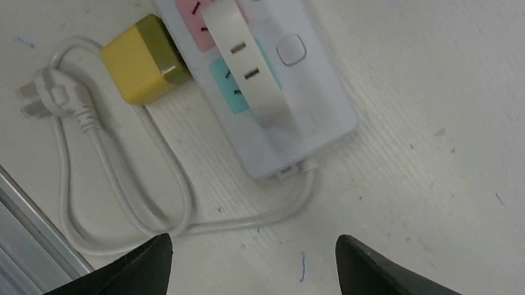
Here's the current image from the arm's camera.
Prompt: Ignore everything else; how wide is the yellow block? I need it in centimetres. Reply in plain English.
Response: Close to 4.6 cm.

